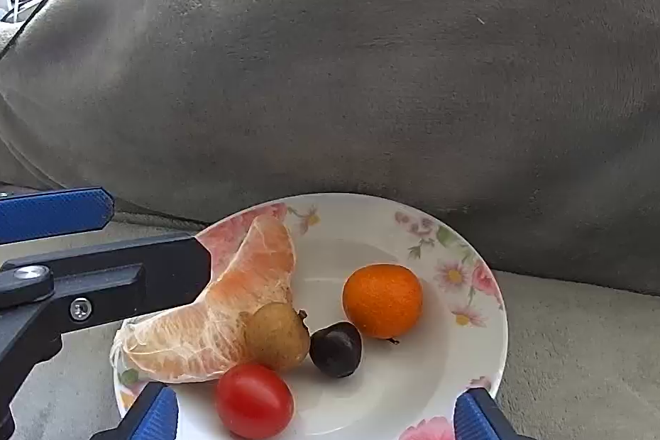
With a barrier placed midway between the red cherry tomato at (255, 402) and the small orange at (382, 301), which side of it in the image, left or right, would the arm reach to grab the red cherry tomato at (255, 402)?
Answer: left
If the peeled citrus segment were pulled directly toward the small orange at (382, 301), would it move to the right or left in the image?
Answer: right
Keeping the dark cherry at (336, 350) visible while masking the peeled citrus segment, from which side of the image should a card slide in: left or right?
Answer: left
